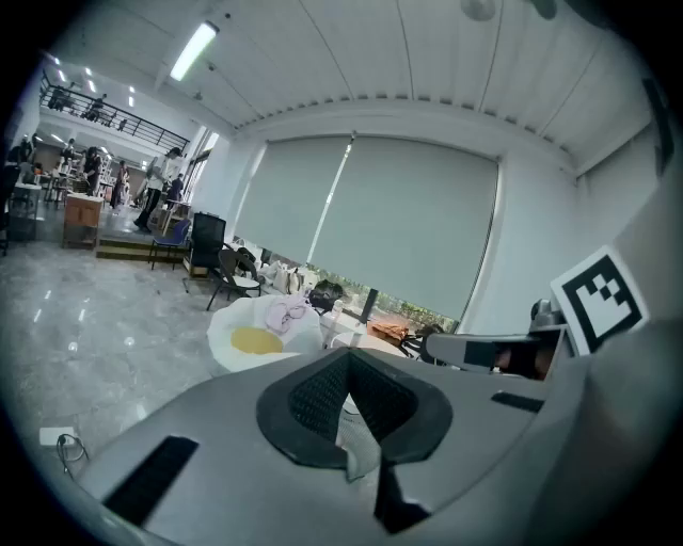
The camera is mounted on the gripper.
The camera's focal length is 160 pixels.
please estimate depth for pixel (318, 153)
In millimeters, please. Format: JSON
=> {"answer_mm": 1852}
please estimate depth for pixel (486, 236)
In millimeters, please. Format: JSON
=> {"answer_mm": 1187}
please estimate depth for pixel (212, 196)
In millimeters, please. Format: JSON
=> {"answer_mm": 2472}
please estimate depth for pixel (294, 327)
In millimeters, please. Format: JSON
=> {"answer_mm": 1192}
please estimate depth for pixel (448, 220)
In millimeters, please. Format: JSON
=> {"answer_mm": 1318}
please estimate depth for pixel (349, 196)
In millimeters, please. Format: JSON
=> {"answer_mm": 1681}
